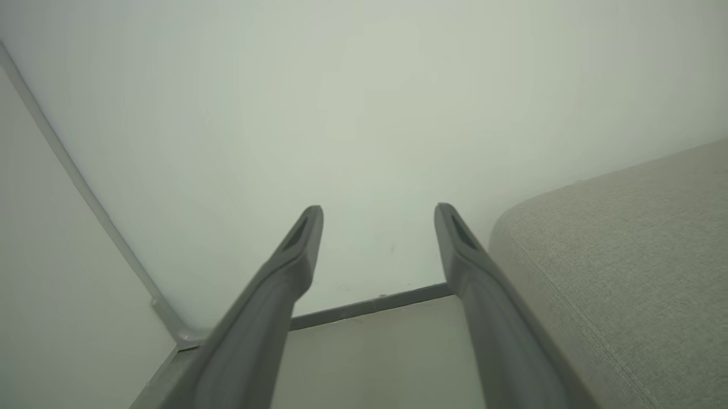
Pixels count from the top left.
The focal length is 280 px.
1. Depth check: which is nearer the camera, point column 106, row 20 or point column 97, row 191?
The closer one is point column 106, row 20.
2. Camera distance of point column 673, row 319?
230 mm, roughly.
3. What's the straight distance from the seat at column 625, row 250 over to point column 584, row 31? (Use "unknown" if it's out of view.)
It's about 484 mm.
